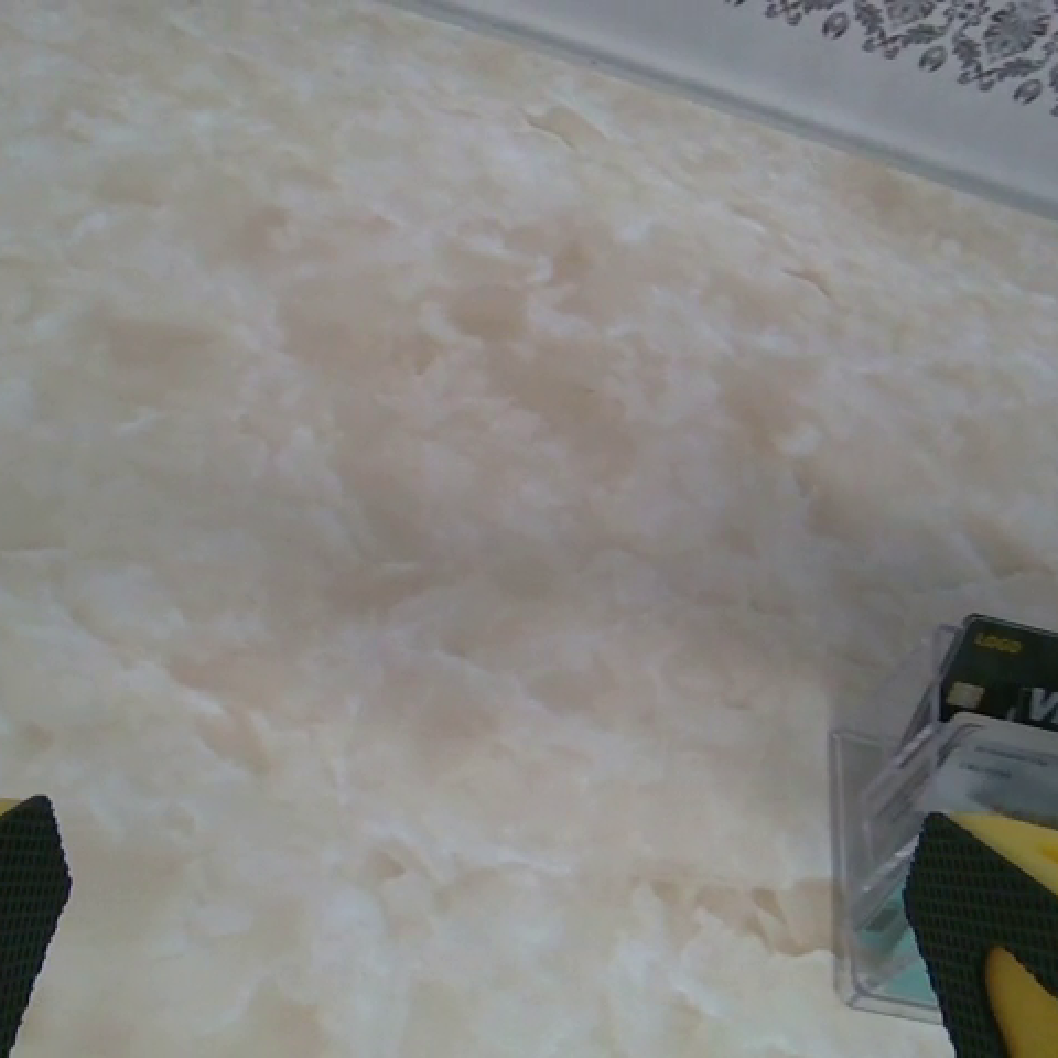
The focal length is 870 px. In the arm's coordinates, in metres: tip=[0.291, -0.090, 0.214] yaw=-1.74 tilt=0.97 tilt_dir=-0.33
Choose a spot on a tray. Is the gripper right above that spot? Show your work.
Tray: pixel (860, 860)
Spot straight below the gripper: (337, 949)
Error right in the picture ~ 0.180 m
Error up in the picture ~ 0.032 m
Picture right, in the arm's axes = (cos(yaw), sin(yaw)) = (cos(-1.74), sin(-1.74)) = (-0.168, -0.986)
Picture up, in the arm's axes = (-sin(yaw), cos(yaw)) = (0.986, -0.168)
Move = error right * picture right + error up * picture up = 0.180 * (-0.168, -0.986) + 0.032 * (0.986, -0.168) = (0.001, -0.183) m
New position = tip + move = (0.291, -0.090) + (0.001, -0.183) = (0.292, -0.273) m
Length of the move = sqrt(0.001**2 + (-0.183)**2) = 0.183 m
Lined up (within 0.02 m)? 0.183 >= 0.02, so no
